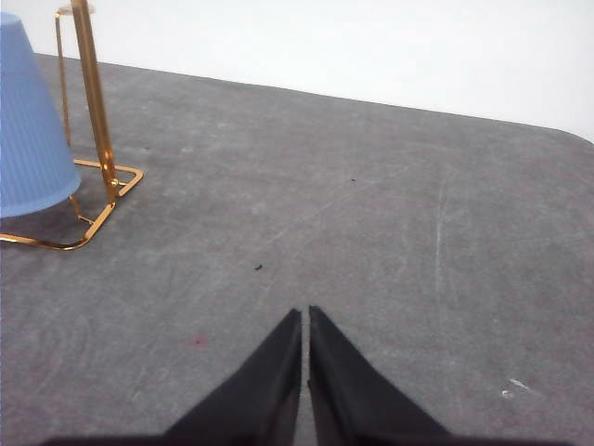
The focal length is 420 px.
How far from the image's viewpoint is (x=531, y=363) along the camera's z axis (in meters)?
0.267

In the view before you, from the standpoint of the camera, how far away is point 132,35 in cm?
66.2

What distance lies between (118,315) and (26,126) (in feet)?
0.413

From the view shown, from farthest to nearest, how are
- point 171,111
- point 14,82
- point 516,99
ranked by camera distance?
point 516,99 > point 171,111 > point 14,82

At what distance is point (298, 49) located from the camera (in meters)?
0.649

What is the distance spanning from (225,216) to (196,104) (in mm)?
278

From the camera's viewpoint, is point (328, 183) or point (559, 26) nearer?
point (328, 183)

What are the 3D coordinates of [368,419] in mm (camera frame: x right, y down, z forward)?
(9, 29, 61)

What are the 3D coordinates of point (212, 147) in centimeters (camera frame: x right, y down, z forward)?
(-10.5, -8.4, 47.4)

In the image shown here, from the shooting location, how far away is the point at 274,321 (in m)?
0.271

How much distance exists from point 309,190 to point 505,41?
0.417 m

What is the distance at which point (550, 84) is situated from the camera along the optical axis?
2.095ft

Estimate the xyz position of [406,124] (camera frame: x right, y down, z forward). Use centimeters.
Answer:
(15.0, -14.4, 61.8)

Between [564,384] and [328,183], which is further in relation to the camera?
[328,183]

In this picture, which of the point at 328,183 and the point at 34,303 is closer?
the point at 34,303

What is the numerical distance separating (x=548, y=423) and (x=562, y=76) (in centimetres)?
57.4

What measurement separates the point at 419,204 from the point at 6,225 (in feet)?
1.168

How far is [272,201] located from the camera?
39.5 cm

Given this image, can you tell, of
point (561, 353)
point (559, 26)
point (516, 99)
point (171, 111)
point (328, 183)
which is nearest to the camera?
point (561, 353)

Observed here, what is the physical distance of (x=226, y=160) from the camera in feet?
1.483

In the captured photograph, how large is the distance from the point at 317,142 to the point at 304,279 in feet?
0.841

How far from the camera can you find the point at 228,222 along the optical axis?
357 mm

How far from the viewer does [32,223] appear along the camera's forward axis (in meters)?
0.324
